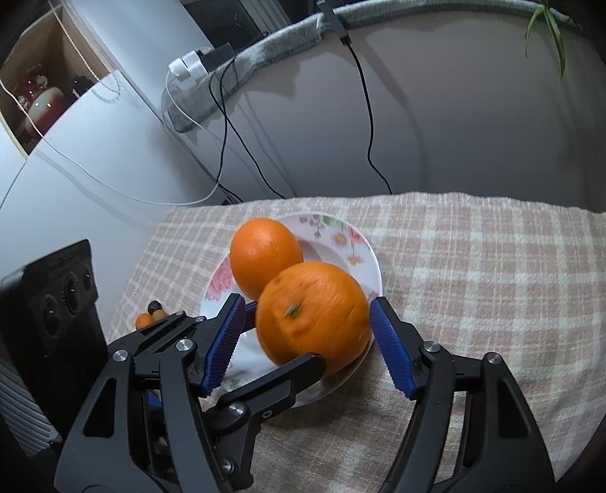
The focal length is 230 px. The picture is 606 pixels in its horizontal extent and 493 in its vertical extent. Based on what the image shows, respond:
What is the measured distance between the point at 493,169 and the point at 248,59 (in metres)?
0.43

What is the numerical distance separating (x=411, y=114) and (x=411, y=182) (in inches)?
5.55

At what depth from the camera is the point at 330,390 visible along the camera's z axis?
0.13 m

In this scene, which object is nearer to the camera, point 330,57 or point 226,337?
point 226,337

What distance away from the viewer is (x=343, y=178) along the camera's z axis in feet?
1.48

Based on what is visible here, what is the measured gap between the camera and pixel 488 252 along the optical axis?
15.4 centimetres

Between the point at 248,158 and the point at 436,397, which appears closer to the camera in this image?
the point at 436,397

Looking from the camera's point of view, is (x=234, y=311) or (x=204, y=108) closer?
(x=234, y=311)

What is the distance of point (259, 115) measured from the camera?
386 mm

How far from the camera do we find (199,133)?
1.573 ft

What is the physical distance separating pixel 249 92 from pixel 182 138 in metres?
0.28

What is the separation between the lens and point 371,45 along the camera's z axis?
8.34 inches

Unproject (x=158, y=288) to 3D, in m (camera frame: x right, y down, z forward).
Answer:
(-0.261, 0.086, 0.350)

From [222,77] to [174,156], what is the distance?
0.30 meters

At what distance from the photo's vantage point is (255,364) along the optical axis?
18.2 centimetres

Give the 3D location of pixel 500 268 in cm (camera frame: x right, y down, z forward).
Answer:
(16.2, 2.4, 14.2)

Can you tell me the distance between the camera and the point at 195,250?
349mm
